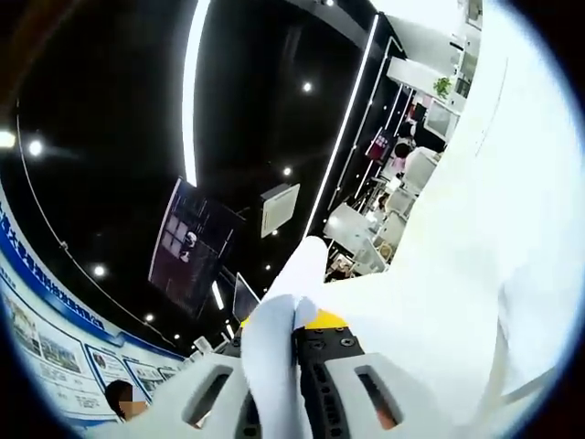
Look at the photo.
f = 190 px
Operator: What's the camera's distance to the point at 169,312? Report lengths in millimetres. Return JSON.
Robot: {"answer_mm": 3062}
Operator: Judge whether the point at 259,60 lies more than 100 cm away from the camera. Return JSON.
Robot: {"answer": true}
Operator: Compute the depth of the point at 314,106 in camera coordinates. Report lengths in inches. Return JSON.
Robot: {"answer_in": 119.8}
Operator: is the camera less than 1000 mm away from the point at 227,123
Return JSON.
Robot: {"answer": false}
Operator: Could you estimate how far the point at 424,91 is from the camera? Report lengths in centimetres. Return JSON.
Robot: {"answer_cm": 330.1}
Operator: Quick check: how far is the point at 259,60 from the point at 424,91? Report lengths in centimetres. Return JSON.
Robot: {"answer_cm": 445.3}
